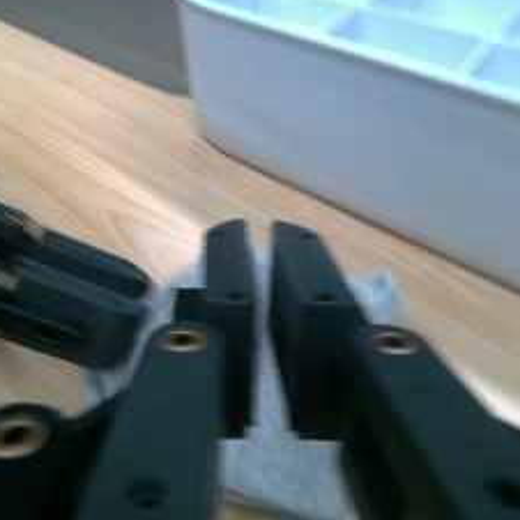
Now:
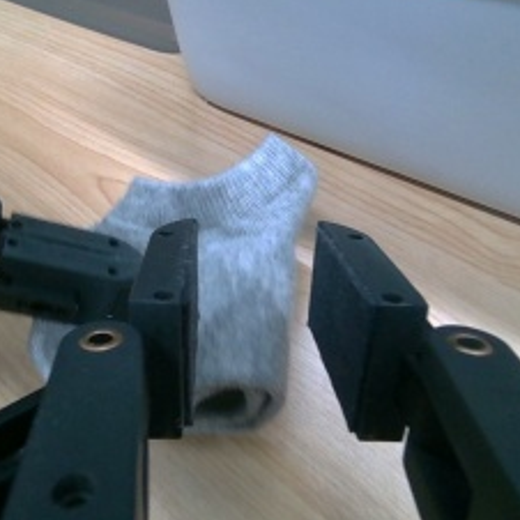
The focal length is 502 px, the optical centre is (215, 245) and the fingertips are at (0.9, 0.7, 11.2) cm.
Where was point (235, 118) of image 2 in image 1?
[240, 165]
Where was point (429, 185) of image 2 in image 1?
[414, 240]
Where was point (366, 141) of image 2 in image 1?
[363, 199]
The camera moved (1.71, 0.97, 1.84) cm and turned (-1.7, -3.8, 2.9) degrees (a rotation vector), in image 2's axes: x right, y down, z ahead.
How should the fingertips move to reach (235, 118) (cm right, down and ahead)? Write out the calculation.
In image 1: (240, 165)
Lens distortion: small
Without the rotation = (240, 165) rotated by (1.7, 3.8, -2.9) degrees = (269, 147)
Parallax in x = 269 − 235 = 34 px
Pixels from centre = 269 − 215 = 54 px
Depth = (focal length × move right − pixels from centre × move ahead) / parallax = (502 × 1.71 − 54 × 1.84) / 34 = (858.42 − 99.36) / 34 = 759.06 / 34 = 22.3 cm
Right of the camera = (x − centre x) × depth / focal length = (235 − 215) × 22.3 / 502 = 0.9 cm
Down from the camera = (y − centre y) × depth / focal length = (118 − 245) × 22.3 / 502 = -5.6 cm
From the fingertips = (right, down, depth) − fingertips = (0.9, -5.6, 22.3) − (0.9, 0.7, 11.2) = (0.0, -6.3, 11.1) cm
Would the fingertips close on that exact spot? no
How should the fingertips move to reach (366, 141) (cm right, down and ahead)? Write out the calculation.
In image 1: (363, 199)
Lens distortion: small
Without the rotation = (363, 199) rotated by (1.7, 3.8, -2.9) degrees = (398, 174)
Parallax in y = 174 − 141 = 33 px
Pixels from centre = 174 − 245 = -71 px
Depth = (focal length × move down − pixels from centre × move ahead) / parallax = (502 × 0.97 − (-71) × 1.84) / 33 = (486.94 − (-130.64)) / 33 = 617.58 / 33 = 18.7 cm
Right of the camera = (x − centre x) × depth / focal length = (366 − 215) × 18.7 / 502 = 5.6 cm
Down from the camera = (y − centre y) × depth / focal length = (141 − 245) × 18.7 / 502 = -3.9 cm
From the fingertips = (right, down, depth) − fingertips = (5.6, -3.9, 18.7) − (0.9, 0.7, 11.2) = (4.7, -4.6, 7.5) cm
Would the fingertips close on that exact spot? no
